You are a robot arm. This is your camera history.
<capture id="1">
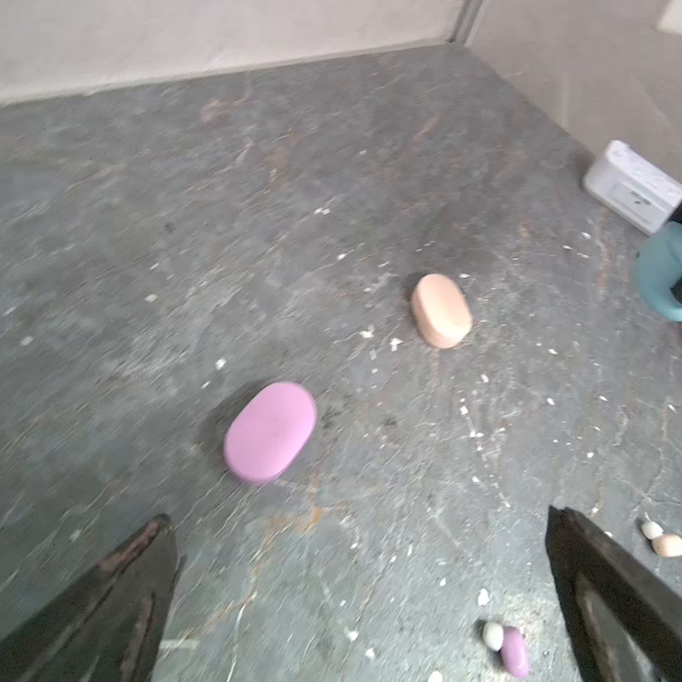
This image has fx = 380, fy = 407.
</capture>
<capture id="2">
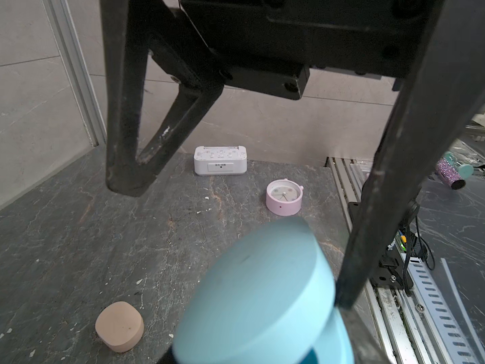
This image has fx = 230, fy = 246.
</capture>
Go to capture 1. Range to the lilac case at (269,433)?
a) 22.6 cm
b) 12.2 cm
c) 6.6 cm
a
